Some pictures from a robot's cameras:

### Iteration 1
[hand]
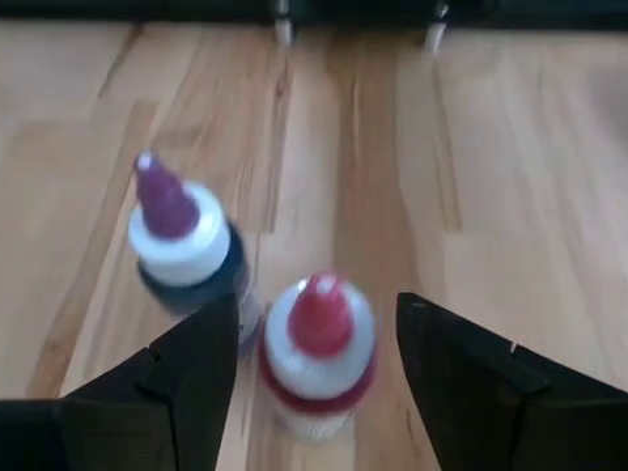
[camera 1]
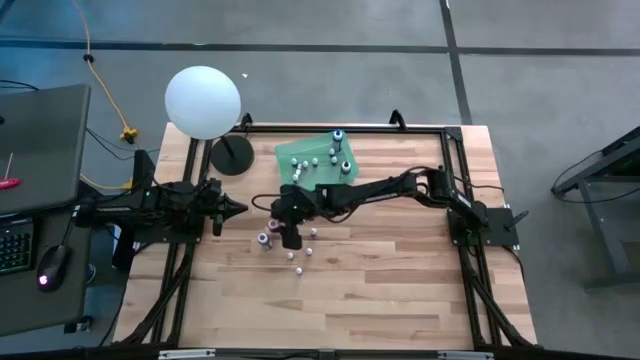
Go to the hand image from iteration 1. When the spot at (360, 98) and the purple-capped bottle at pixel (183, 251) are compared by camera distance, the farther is the spot at (360, 98).

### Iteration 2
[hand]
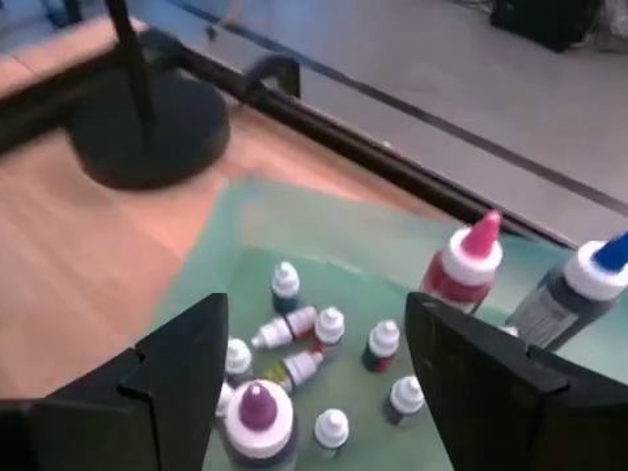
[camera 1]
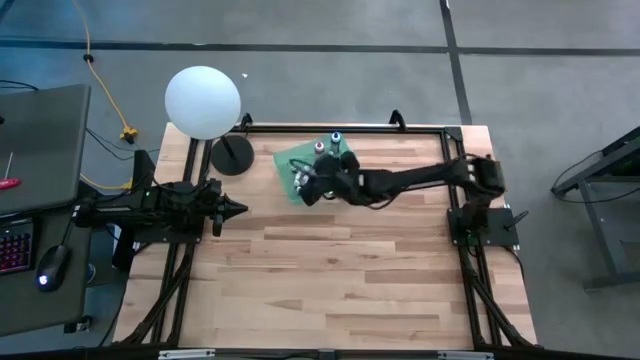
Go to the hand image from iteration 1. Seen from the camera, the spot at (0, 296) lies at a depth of 0.199 m.
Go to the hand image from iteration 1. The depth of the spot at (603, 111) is 0.278 m.
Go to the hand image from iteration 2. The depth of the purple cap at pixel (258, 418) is 0.163 m.
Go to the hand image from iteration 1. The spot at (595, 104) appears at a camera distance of 0.281 m.
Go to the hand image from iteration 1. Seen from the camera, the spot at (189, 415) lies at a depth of 0.066 m.
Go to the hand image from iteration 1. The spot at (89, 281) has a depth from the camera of 0.205 m.
